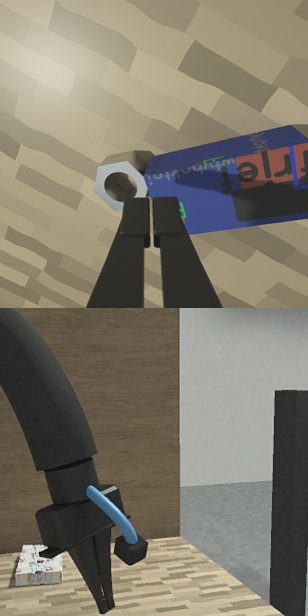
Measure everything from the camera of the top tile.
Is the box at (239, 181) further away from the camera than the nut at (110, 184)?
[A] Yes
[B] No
[B]

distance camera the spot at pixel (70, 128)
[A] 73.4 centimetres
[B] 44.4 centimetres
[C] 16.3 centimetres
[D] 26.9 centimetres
[C]

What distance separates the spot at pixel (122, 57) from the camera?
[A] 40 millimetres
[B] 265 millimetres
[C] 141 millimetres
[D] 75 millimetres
[C]

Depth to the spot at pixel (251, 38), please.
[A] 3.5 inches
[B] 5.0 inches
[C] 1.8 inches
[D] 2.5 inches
[B]

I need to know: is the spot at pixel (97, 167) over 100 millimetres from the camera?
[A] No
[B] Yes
[B]

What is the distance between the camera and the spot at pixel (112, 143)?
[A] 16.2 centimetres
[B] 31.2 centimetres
[A]

